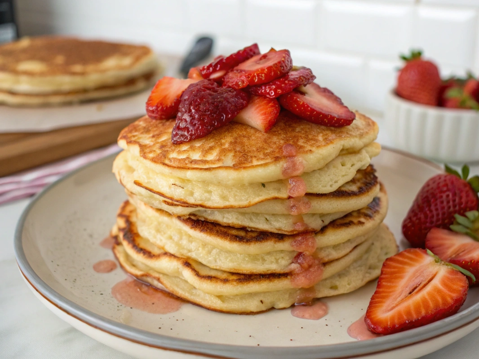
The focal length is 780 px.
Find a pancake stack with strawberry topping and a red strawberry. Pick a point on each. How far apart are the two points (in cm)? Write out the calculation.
Pancake stack with strawberry topping: pixel (250, 188), depth ≈ 33.2 cm
Red strawberry: pixel (414, 293), depth ≈ 31.9 cm
Difference in the image plane ≈ 8.0 cm
Depth difference = 33.2 - 31.9 = 1.3 cm
Straight-line distance = sqrt(difference in the image plane^2 + depth difference^2) = sqrt(8.0^2 + 1.3^2) = 8.1 cm
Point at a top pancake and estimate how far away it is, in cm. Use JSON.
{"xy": [243, 148], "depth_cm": 33.7}
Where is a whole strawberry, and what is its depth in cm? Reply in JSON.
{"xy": [440, 204], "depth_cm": 37.8}
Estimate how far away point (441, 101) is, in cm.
51.4
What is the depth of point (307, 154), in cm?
33.1
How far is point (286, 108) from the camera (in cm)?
35.6
